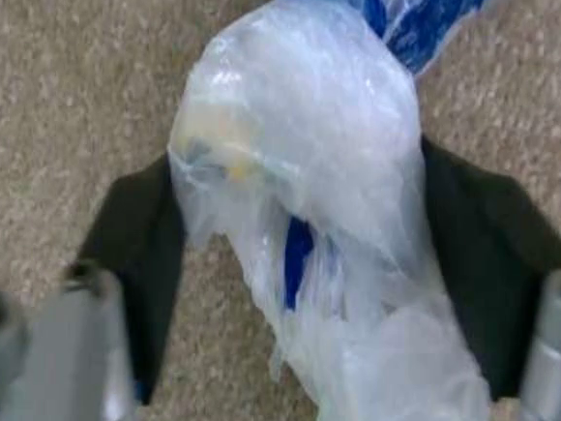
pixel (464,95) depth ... 139 mm
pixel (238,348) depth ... 143 mm
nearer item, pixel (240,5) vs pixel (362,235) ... Pixel (362,235)
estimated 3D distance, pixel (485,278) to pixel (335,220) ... 33 mm
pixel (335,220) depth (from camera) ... 109 mm
